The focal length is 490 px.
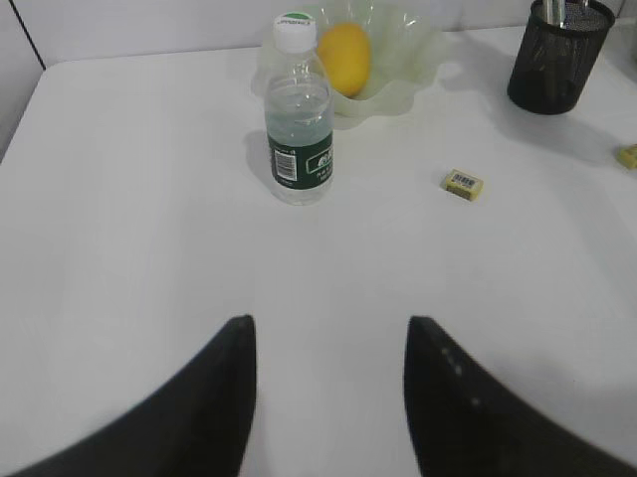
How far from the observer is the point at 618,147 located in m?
0.52

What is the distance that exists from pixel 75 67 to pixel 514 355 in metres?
0.61

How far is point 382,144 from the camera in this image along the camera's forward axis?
0.53 meters

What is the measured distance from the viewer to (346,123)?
549 millimetres

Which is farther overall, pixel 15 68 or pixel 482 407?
pixel 15 68

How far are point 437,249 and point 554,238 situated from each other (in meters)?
0.11

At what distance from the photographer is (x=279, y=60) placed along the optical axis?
1.344 ft

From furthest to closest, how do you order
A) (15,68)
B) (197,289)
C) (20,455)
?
(15,68), (197,289), (20,455)

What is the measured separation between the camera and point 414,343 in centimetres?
10.7

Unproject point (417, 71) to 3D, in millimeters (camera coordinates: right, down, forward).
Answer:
(116, -177, 579)

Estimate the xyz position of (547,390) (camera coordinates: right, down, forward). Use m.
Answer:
(0.163, 0.121, 0.352)

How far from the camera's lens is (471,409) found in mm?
78

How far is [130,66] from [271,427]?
50.3 centimetres

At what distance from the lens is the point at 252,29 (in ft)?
2.12

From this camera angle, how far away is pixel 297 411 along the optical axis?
345mm

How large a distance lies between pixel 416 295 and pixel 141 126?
36.3 cm

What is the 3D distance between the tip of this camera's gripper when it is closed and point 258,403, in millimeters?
253

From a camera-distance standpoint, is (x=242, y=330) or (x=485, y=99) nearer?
(x=242, y=330)

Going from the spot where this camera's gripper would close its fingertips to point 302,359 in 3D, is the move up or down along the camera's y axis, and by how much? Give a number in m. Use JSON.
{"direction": "down", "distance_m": 0.070}

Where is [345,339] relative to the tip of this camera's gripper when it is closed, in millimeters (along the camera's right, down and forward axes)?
(18, 57, 261)

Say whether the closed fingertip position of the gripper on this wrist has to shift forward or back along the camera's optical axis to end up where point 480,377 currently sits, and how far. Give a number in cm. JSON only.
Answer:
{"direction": "back", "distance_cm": 3.1}

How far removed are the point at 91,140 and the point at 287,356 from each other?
1.126 ft

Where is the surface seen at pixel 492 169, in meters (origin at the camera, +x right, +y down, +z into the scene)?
(0.176, -0.052, 0.499)

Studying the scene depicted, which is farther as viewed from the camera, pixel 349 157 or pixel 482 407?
pixel 349 157

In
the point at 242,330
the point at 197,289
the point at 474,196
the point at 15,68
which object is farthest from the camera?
the point at 15,68

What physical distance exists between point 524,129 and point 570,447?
52.3 cm

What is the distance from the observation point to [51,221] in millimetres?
468
